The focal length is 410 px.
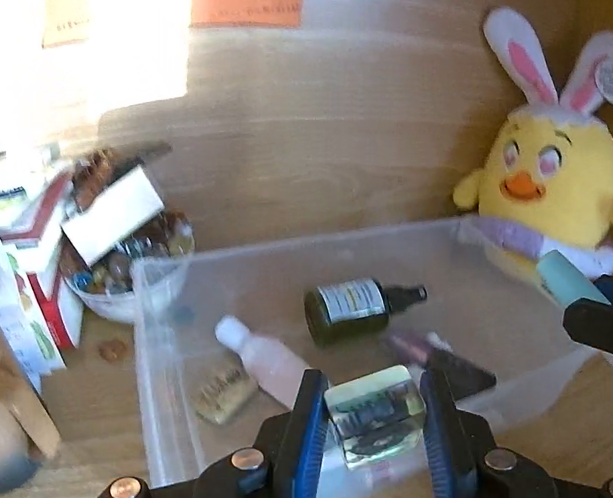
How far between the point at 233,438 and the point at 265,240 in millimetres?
209

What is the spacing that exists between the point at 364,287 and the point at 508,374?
0.13m

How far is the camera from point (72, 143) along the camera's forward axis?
292mm

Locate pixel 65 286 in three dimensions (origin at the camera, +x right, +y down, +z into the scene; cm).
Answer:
(-18.2, 2.4, 26.9)

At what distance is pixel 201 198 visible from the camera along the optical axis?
0.36 m

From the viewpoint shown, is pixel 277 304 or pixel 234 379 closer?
pixel 234 379

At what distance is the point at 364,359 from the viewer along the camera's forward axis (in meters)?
0.29

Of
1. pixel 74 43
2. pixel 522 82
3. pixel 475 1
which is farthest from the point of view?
pixel 522 82

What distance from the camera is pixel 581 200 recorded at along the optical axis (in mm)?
294

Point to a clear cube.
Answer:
[373,418]

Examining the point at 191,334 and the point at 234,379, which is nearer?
the point at 234,379

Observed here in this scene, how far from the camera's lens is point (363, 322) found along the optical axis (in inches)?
11.11

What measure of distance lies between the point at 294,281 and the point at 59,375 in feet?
0.65

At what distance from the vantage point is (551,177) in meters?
0.30

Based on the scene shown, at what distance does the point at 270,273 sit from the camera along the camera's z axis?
0.937 feet

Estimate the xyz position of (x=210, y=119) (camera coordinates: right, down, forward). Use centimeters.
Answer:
(-8.2, -10.7, 32.4)

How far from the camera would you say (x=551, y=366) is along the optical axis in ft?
0.62

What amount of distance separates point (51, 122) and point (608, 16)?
21.33 inches
